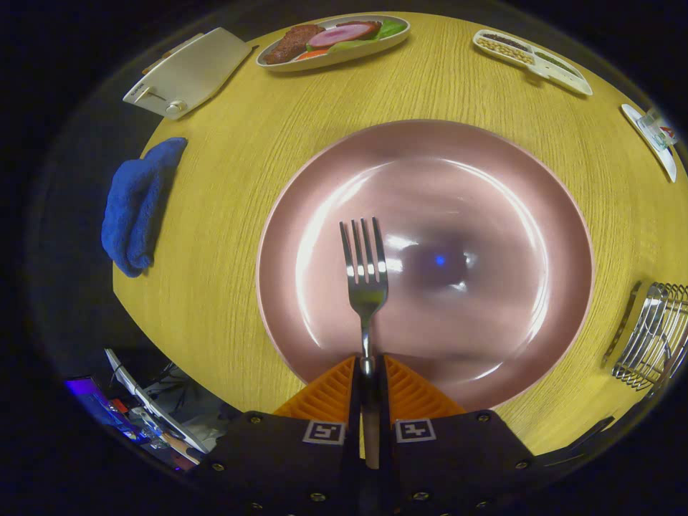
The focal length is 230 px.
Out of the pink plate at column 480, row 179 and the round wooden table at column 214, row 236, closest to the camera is the pink plate.
